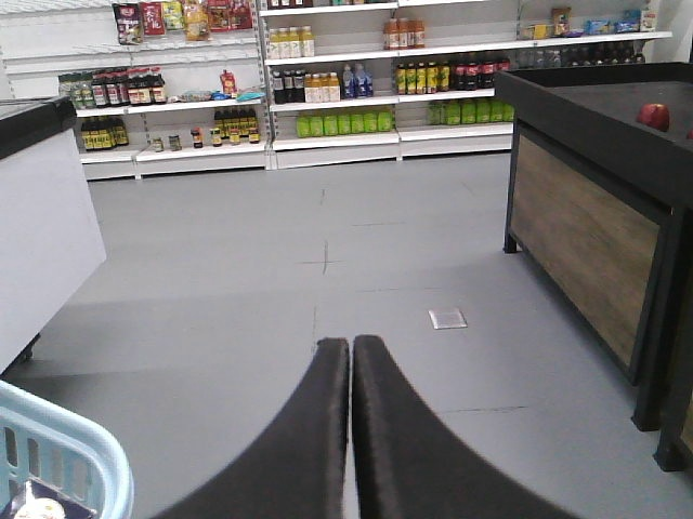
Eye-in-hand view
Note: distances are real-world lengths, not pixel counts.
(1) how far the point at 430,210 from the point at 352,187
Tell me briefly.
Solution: Around 0.62 m.
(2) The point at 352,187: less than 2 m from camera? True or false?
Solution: false
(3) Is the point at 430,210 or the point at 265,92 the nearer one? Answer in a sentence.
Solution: The point at 430,210 is closer to the camera.
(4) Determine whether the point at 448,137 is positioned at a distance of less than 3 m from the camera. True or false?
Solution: false
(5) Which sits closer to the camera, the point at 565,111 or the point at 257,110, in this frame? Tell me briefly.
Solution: Should be the point at 565,111.
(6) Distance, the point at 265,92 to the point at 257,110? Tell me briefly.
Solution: About 0.15 m apart.
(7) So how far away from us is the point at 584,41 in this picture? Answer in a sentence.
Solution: I'd say 3.55 m.
